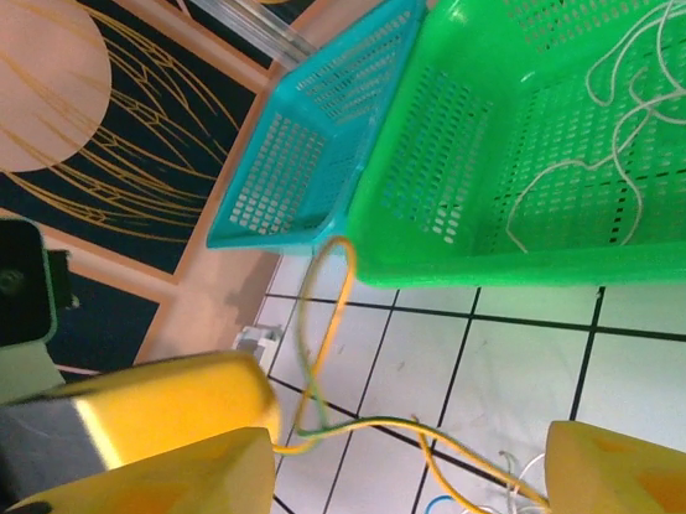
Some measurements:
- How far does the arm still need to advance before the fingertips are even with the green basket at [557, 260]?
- 111 millimetres
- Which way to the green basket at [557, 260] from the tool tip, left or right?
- Right
